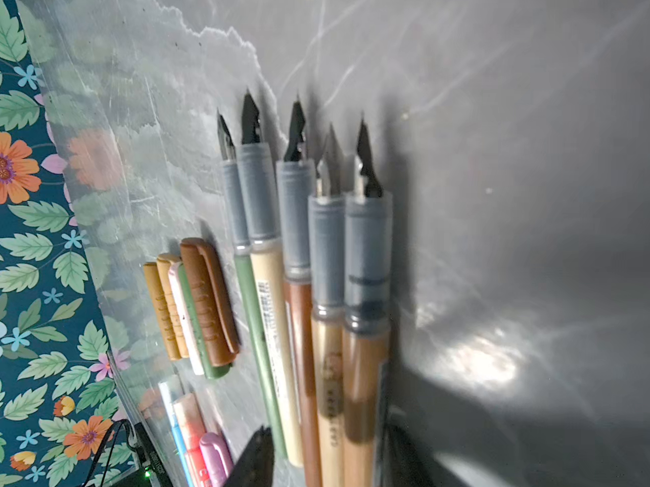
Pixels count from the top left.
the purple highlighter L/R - left
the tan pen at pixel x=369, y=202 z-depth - 3 inches
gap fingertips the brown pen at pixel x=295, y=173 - 3 inches
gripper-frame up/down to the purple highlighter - down: 5 inches
